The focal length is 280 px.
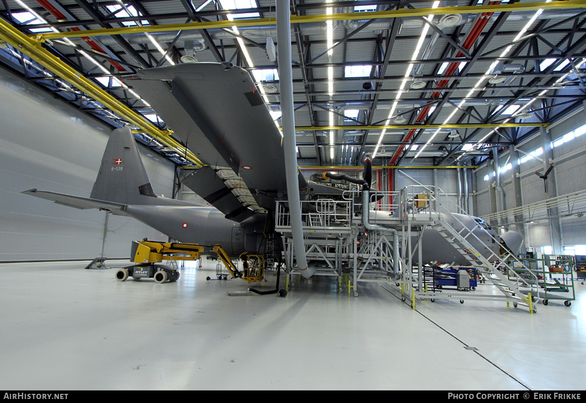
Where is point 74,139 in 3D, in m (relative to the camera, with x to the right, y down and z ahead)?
(-14.81, -4.22, 18.84)

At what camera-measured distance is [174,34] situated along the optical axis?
1180 centimetres

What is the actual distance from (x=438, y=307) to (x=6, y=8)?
1980 centimetres

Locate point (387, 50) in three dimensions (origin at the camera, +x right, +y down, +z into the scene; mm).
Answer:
(4113, -6560, 12094)

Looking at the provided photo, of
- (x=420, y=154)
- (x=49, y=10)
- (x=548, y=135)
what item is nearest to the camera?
(x=49, y=10)

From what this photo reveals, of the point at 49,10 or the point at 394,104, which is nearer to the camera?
the point at 49,10

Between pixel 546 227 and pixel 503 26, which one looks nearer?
pixel 503 26

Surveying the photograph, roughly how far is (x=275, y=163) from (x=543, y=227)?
2247 centimetres

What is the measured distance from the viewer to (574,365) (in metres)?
3.60

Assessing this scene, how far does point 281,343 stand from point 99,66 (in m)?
17.4

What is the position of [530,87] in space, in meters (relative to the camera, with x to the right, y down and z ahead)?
(12.66, -6.08, 14.87)

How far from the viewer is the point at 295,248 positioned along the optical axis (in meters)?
6.52

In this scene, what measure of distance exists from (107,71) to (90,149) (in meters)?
7.23

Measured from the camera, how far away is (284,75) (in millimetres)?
4023

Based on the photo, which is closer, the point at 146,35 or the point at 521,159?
the point at 146,35

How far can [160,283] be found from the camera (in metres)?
10.1

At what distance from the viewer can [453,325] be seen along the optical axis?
5570 millimetres

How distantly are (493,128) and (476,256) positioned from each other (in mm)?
16131

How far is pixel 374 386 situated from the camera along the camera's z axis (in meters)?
2.80

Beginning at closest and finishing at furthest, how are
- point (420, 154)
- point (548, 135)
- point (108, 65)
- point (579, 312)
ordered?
point (579, 312), point (108, 65), point (548, 135), point (420, 154)

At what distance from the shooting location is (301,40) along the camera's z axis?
12.1 meters

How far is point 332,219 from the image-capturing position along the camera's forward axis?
1046 cm

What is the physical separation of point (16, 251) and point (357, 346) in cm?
1927
